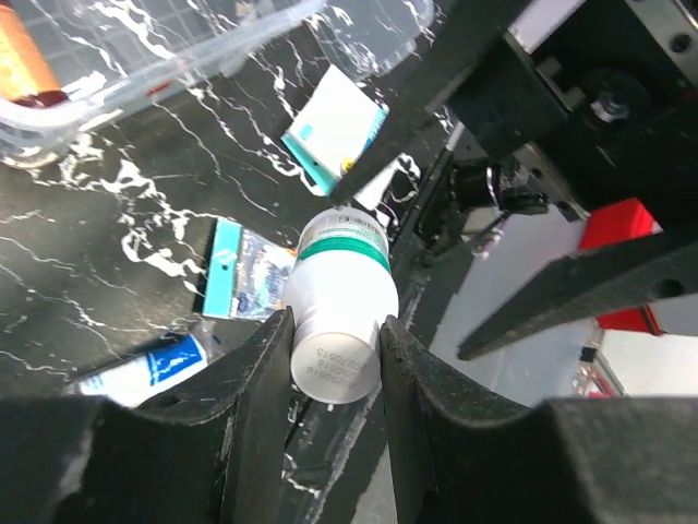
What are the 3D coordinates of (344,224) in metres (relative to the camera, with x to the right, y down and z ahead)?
(0.001, -0.017, 0.180)

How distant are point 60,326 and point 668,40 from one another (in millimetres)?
345

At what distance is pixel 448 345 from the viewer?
54.2cm

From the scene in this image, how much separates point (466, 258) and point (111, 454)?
55.7 cm

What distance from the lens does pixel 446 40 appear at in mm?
145

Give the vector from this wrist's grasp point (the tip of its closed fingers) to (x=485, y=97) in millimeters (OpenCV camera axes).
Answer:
(63, -90, 31)

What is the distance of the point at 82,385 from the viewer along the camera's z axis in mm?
276

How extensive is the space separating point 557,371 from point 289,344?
74.0 centimetres

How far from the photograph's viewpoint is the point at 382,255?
17.0cm

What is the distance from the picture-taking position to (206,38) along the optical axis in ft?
1.143

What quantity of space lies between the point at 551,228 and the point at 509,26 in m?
0.651

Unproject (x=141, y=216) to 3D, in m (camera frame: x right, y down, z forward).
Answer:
(-0.149, -0.036, 0.317)

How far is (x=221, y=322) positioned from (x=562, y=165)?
274mm

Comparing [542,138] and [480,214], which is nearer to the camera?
[542,138]

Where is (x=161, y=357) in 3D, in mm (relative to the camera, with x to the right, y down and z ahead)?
(-126, 65, 300)

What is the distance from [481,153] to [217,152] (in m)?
0.364

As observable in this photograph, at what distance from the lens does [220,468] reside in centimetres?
6.5

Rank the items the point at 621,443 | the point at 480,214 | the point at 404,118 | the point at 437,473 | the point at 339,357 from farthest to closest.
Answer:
the point at 480,214 → the point at 404,118 → the point at 339,357 → the point at 437,473 → the point at 621,443

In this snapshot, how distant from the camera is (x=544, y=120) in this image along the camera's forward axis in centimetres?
16.8

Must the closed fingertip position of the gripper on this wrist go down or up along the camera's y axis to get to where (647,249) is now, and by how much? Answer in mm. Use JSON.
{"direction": "up", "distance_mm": 24}

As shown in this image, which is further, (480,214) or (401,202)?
(480,214)

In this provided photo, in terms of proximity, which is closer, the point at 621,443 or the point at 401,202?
the point at 621,443

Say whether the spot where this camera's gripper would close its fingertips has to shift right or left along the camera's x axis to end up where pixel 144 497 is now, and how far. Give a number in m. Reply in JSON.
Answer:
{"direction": "left", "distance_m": 0.020}

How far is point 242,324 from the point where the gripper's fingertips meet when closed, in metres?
0.235

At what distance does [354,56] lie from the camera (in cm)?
44.7

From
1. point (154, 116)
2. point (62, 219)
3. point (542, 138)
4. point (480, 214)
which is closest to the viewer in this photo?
point (542, 138)

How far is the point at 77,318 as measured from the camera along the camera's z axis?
29.1 cm
